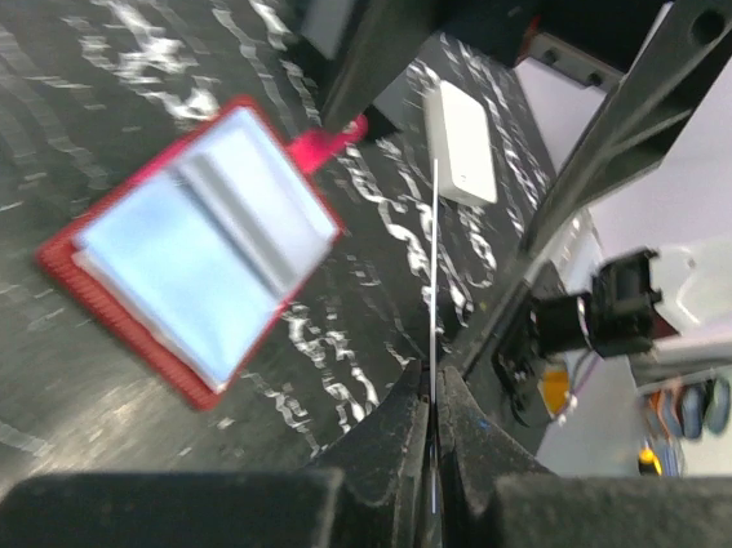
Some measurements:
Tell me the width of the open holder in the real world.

10.2 cm

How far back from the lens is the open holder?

28.2 cm

